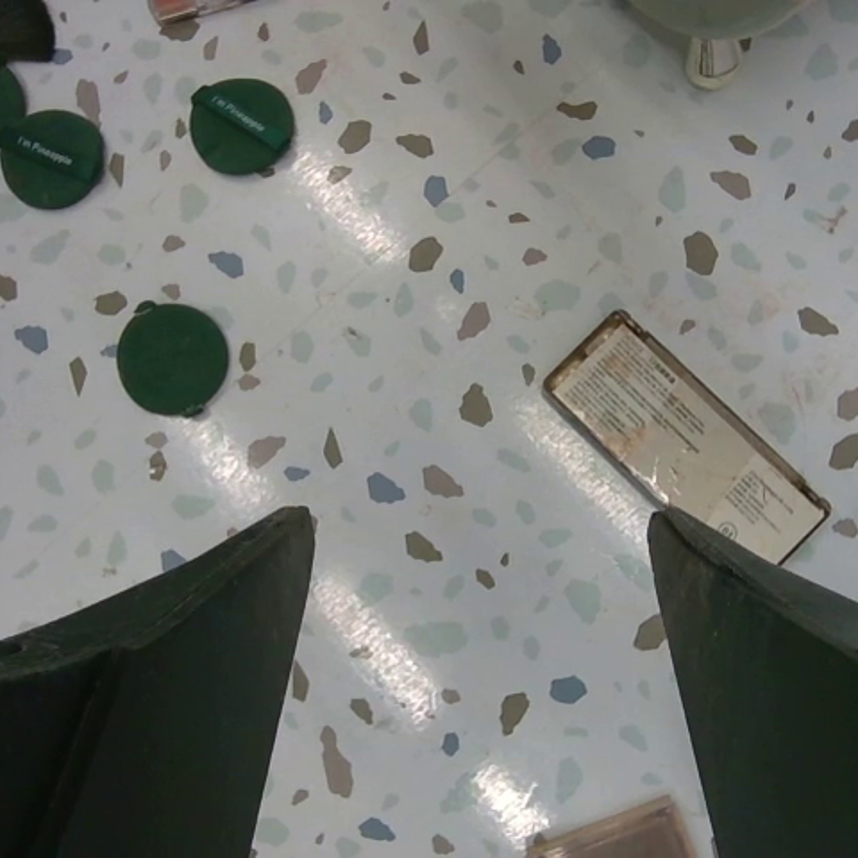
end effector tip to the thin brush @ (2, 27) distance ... 391 mm
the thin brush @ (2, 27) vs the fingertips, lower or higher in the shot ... higher
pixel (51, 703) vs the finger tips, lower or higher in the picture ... lower
